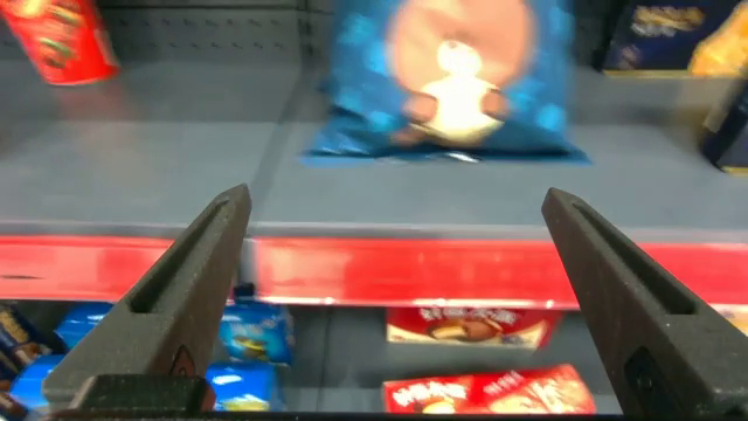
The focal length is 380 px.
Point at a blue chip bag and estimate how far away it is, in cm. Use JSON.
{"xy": [448, 83], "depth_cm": 23.9}
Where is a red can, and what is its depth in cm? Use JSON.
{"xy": [59, 29], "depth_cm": 34.6}
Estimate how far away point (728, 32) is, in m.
0.39
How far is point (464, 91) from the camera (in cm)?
24.2
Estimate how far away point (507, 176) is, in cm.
27.2
